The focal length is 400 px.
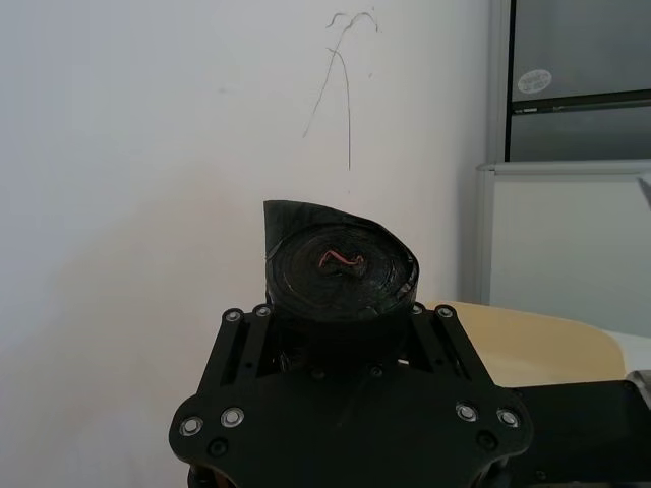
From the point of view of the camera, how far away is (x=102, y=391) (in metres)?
0.204

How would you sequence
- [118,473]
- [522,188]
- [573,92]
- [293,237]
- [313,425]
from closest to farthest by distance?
1. [313,425]
2. [293,237]
3. [118,473]
4. [522,188]
5. [573,92]

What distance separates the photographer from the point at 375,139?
46.5 cm

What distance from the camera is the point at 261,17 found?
0.915 ft

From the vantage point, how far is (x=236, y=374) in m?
0.146

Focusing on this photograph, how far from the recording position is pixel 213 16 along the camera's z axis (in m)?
0.242

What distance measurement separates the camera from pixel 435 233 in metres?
0.714

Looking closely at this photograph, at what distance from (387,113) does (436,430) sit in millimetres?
429

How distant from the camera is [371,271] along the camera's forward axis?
150 millimetres

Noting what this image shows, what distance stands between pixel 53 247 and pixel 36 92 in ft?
0.220

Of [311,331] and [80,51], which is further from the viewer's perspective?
[80,51]

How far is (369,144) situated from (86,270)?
333 mm

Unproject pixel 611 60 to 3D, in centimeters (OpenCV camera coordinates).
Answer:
(70.1, -45.2, 96.8)

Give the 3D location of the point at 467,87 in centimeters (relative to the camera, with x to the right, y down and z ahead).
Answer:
(28.9, -31.9, 80.7)

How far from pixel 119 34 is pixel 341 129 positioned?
23.2cm

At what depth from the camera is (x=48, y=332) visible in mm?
181

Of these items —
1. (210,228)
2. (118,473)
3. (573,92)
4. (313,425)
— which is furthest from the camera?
(573,92)

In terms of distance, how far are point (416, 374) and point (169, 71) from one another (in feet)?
0.664

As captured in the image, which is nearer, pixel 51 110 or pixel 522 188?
pixel 51 110

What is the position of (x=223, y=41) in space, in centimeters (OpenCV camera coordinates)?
(-6.4, -12.9, 25.2)

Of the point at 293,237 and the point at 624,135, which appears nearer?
the point at 293,237

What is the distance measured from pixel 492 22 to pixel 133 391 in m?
1.076

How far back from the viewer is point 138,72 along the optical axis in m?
0.205
